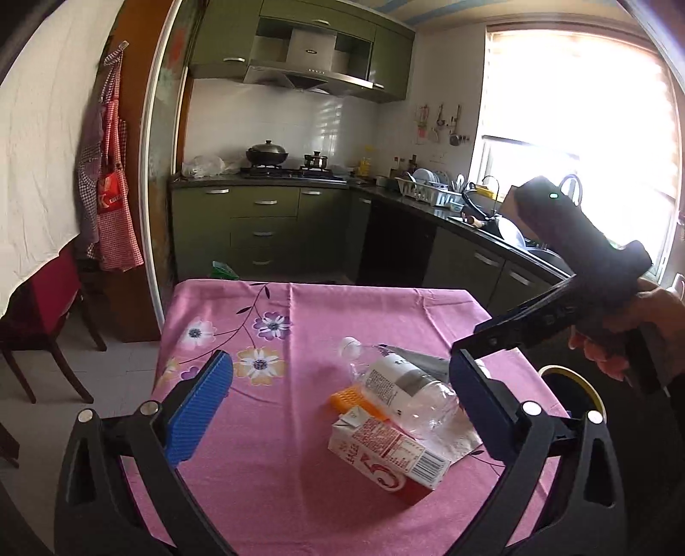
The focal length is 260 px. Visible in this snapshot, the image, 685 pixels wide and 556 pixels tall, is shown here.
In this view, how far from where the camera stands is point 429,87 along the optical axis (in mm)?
1653

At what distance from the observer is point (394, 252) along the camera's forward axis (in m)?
1.518

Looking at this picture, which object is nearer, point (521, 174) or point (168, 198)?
point (521, 174)

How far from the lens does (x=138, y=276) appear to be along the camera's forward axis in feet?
3.213

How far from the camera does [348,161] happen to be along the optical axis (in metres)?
2.280

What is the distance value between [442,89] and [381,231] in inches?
51.66

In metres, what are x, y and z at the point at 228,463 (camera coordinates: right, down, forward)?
(-0.110, 0.182, 0.198)

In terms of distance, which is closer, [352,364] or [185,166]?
[352,364]

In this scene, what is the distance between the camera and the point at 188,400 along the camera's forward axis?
7.2 centimetres

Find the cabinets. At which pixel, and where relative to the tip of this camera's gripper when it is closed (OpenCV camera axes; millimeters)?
[240,231], offset (-670, -368, 1541)

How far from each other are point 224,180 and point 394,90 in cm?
156.2

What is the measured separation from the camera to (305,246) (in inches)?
75.91

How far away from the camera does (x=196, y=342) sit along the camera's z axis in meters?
0.345

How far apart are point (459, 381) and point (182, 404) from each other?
0.351 feet

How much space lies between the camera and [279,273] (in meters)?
1.932

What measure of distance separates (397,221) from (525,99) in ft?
4.128

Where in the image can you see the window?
[587,107]

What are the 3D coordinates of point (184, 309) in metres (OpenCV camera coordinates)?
(-0.271, 0.050, 0.401)

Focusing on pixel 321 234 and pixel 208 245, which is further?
pixel 321 234
